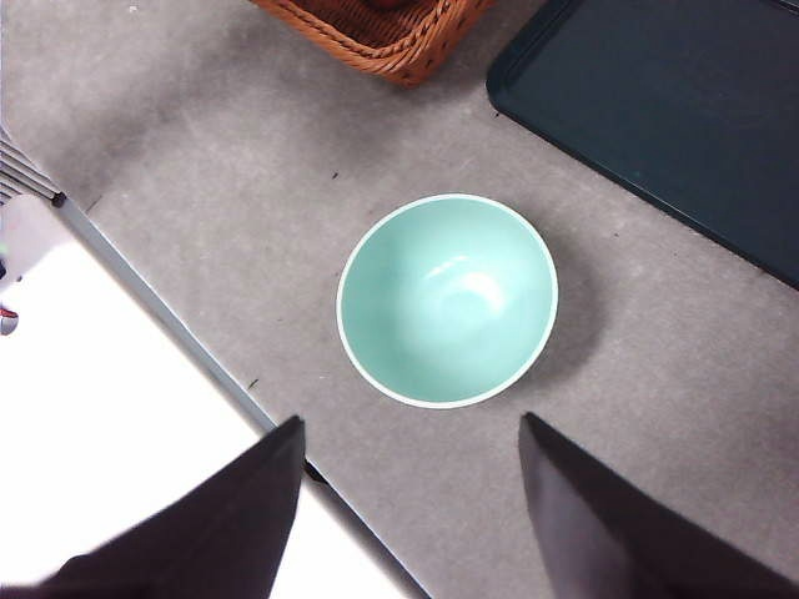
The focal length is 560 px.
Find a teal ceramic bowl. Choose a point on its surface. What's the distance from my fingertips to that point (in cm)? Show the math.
Where the fingertips would meet: at (414, 432), depth ≈ 12.3 cm
Teal ceramic bowl: at (447, 298), depth ≈ 35.8 cm
Ahead = object depth − fingertip depth = 35.8 − 12.3 = 23.5 cm
Right of the fingertips ≈ 2.3 cm
Down from the fingertips ≈ -2.9 cm
Total distance = √(ahead² + right² + down²) = √(23.5² + 2.3² + (-2.9)²) = 23.8 cm
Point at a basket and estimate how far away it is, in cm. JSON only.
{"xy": [401, 44], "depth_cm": 35.0}
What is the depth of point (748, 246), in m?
0.313
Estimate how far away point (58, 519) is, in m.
0.386
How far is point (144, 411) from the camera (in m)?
0.396
